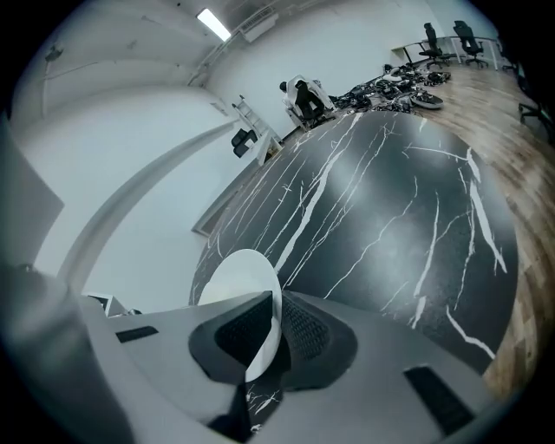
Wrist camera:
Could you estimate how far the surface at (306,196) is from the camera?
0.23 m
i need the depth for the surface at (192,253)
1.08 m
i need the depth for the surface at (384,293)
0.09 m
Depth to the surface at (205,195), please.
1.48 m
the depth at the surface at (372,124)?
0.21 m
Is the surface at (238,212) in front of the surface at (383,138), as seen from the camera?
no
